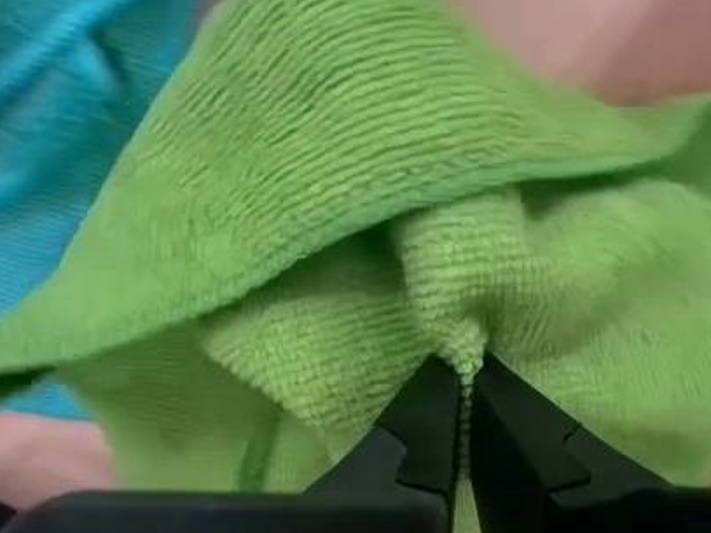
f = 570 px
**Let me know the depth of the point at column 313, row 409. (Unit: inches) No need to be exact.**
Approximately 4 inches.

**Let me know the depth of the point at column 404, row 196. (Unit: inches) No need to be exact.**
Approximately 4 inches.

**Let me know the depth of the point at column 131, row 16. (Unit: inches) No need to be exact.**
Approximately 6 inches.

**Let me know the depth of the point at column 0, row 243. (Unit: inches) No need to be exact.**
Approximately 7 inches.

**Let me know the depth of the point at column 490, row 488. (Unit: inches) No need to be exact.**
Approximately 3 inches.

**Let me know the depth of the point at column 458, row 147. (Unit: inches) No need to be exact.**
Approximately 4 inches.

